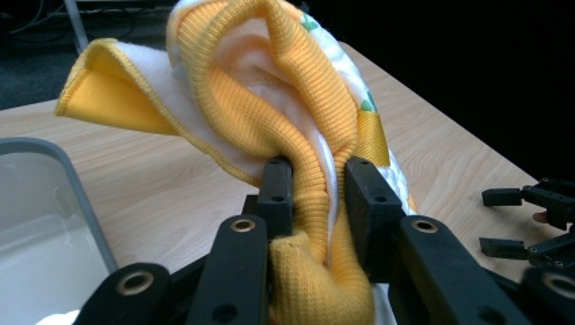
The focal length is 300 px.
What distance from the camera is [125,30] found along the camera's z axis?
1.630 meters

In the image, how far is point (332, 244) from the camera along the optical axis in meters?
0.090

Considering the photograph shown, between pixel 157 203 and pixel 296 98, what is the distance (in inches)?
9.42

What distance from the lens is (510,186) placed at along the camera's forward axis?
419 millimetres

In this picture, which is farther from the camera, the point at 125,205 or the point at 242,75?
the point at 125,205

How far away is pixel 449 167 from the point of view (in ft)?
1.370

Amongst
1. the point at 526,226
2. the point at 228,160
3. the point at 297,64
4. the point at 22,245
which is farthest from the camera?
the point at 526,226

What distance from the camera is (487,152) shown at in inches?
18.16

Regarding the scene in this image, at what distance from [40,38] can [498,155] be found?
192.2cm

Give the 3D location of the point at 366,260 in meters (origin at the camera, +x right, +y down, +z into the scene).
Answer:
(0.021, 0.026, 0.079)

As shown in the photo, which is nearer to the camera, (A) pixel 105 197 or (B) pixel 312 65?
(B) pixel 312 65

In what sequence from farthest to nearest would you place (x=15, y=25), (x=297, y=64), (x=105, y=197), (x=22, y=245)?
1. (x=15, y=25)
2. (x=105, y=197)
3. (x=22, y=245)
4. (x=297, y=64)

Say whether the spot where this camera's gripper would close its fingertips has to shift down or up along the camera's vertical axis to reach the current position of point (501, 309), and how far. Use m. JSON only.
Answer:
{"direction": "down", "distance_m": 0.016}

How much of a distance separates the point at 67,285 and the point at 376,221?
0.260 metres

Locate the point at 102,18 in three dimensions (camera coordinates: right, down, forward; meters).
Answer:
(-1.049, -0.820, 1.652)

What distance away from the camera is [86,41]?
4.304ft

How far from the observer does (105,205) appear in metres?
0.280

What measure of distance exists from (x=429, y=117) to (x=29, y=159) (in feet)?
1.684

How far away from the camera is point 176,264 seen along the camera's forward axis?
25.7cm

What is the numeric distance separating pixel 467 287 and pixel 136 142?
13.86 inches

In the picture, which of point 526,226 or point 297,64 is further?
point 526,226

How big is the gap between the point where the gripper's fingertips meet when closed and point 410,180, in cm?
30.9

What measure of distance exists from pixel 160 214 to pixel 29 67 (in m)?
1.513

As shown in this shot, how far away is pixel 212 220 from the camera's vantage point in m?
0.292

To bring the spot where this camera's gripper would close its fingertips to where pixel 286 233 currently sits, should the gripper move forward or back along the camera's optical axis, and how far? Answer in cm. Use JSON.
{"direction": "back", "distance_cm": 3.4}

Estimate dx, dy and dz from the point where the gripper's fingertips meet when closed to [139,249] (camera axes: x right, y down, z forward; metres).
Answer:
(-0.141, 0.070, 0.146)

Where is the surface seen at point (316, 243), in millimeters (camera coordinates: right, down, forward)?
(9, 24, 89)
